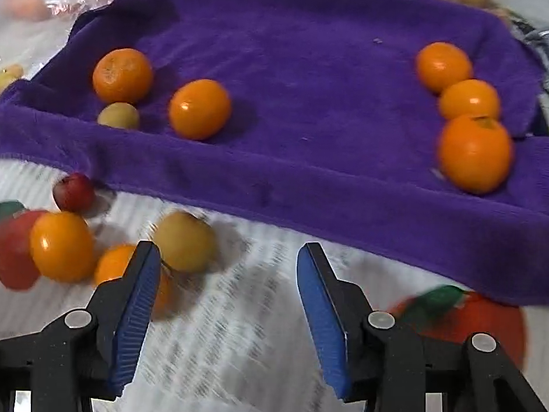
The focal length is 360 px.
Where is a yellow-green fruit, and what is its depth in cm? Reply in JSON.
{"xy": [184, 240], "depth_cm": 14.6}
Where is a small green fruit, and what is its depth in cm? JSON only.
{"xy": [118, 115], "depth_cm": 19.9}
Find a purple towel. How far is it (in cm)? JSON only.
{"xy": [307, 112], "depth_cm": 21.0}
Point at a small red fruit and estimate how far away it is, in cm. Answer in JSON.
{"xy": [74, 190], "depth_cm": 17.5}
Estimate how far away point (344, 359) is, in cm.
6.2
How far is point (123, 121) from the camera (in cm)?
19.8
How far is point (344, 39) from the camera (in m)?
0.26
